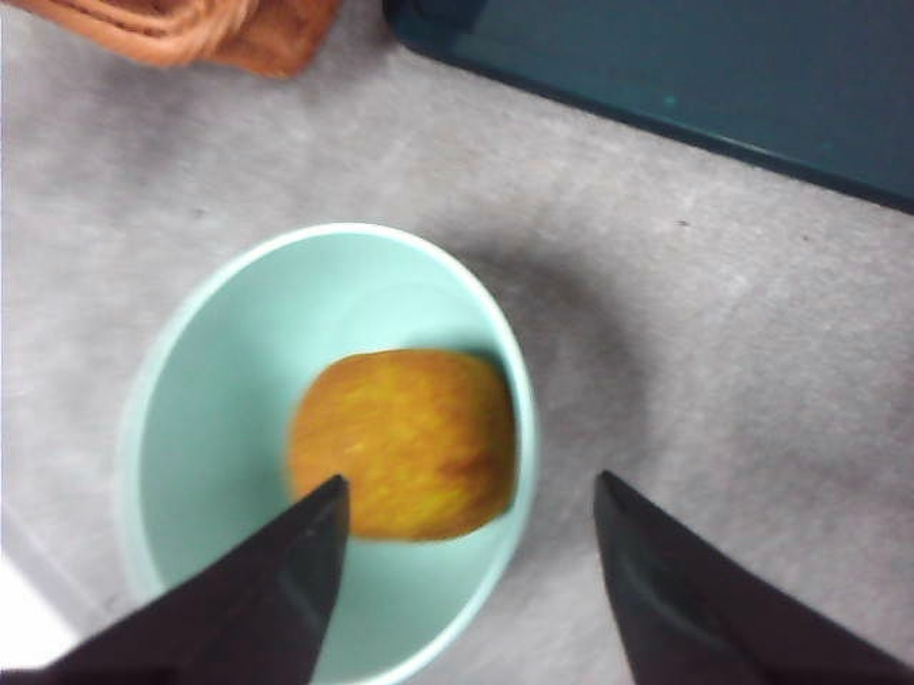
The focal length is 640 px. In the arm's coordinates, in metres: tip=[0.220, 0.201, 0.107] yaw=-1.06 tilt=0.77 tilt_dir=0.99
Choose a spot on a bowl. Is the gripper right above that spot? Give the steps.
Bowl: pixel (324, 293)
Where the gripper would land: (527, 503)
Error right in the image ≈ -0.070 m
Error up in the image ≈ 0.068 m
Image right, in the arm's axes = (cos(yaw), sin(yaw)) = (cos(-1.06), sin(-1.06)) = (0.489, -0.872)
Image up, in the arm's axes = (-sin(yaw), cos(yaw)) = (0.872, 0.489)
Move = error right * image right + error up * image up = -0.070 * (0.489, -0.872) + 0.068 * (0.872, 0.489) = (0.025, 0.094) m
New position = tip + move = (0.220, 0.201) + (0.025, 0.094) = (0.245, 0.295) m
Length of the move = sqrt(0.025^2 + 0.094^2) = 0.097 m
Lined up (within 0.02 m)? 0.097 >= 0.02, so no
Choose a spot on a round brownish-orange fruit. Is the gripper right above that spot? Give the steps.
Round brownish-orange fruit: pixel (414, 424)
Where the gripper would land: (527, 503)
Error right in the image ≈ -0.029 m
Error up in the image ≈ 0.021 m
Image right, in the arm's axes = (cos(yaw), sin(yaw)) = (cos(-1.06), sin(-1.06)) = (0.489, -0.872)
Image up, in the arm's axes = (-sin(yaw), cos(yaw)) = (0.872, 0.489)
Move = error right * image right + error up * image up = -0.029 * (0.489, -0.872) + 0.021 * (0.872, 0.489) = (0.004, 0.036) m
New position = tip + move = (0.220, 0.201) + (0.004, 0.036) = (0.224, 0.237) m
Length of the move = sqrt(0.004^2 + 0.036^2) = 0.036 m
Lined up (within 0.02 m)? 0.036 >= 0.02, so no
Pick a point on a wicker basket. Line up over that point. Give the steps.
Wicker basket: pixel (264, 36)
Where the gripper would land: (527, 503)
Error right in the image ≈ -0.096 m
Error up in the image ≈ 0.168 m
Image right, in the arm's axes = (cos(yaw), sin(yaw)) = (cos(-1.06), sin(-1.06)) = (0.489, -0.872)
Image up, in the arm's axes = (-sin(yaw), cos(yaw)) = (0.872, 0.489)
Move = error right * image right + error up * image up = -0.096 * (0.489, -0.872) + 0.168 * (0.872, 0.489) = (0.100, 0.166) m
New position = tip + move = (0.220, 0.201) + (0.100, 0.166) = (0.320, 0.367) m
Length of the move = sqrt(0.100^2 + 0.166^2) = 0.194 m
Lined up to begin with (within 0.02 m)? 0.194 >= 0.02, so no
